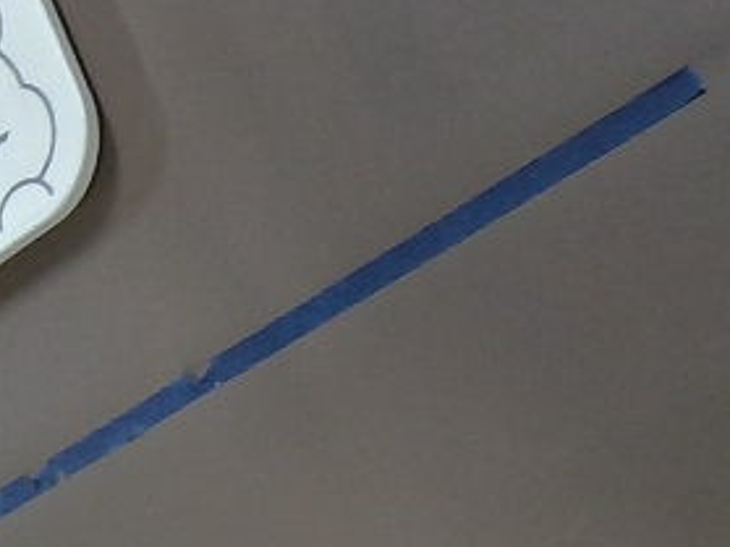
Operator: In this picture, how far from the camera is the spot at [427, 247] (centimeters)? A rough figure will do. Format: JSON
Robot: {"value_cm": 38}
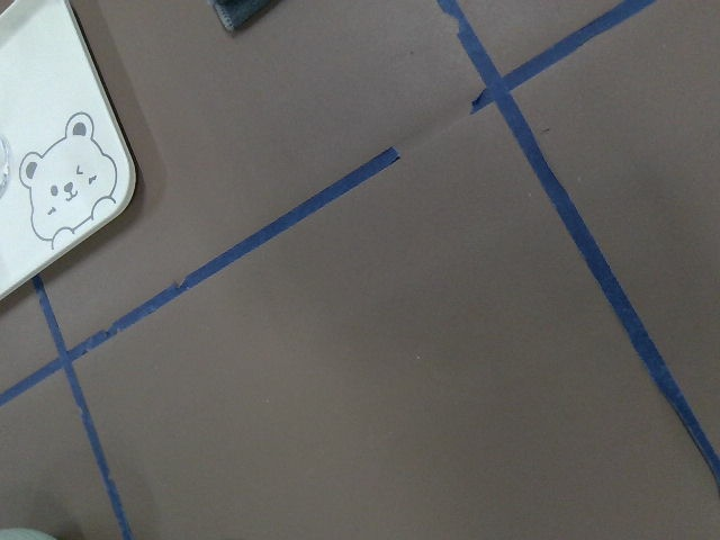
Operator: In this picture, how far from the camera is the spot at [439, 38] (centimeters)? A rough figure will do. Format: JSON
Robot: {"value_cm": 33}
